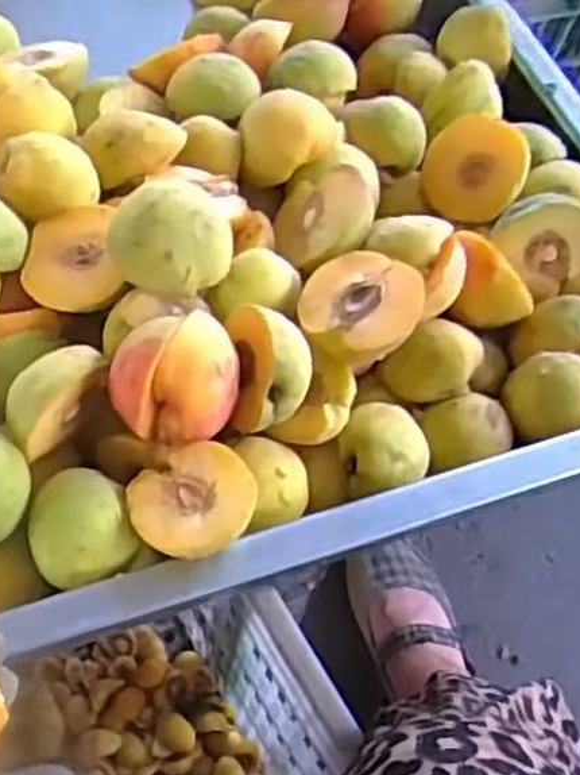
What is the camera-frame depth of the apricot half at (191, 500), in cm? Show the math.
Edges: (125, 500), (257, 500)
True size across the line of sight ≈ 6.3 cm
Size in the image = 257 - 125 = 132 px
Focal length ≈ 890 px
Depth = focal length * true size / size in the image = 890 * 6.3 / 132 = 42.5 cm
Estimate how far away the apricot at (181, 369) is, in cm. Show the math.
Edges: (175, 315), (175, 445)
True size across the line of sight ≈ 6.3 cm
Size in the image = 445 - 315 = 130 px
Depth = focal length * true size / size in the image = 890 * 6.3 / 130 = 43.1 cm
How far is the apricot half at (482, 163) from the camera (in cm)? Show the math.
Edges: (475, 113), (475, 225)
True size across the line of sight ≈ 7.0 cm
Size in the image = 225 - 113 = 112 px
Depth = focal length * true size / size in the image = 890 * 7.0 / 112 = 55.6 cm
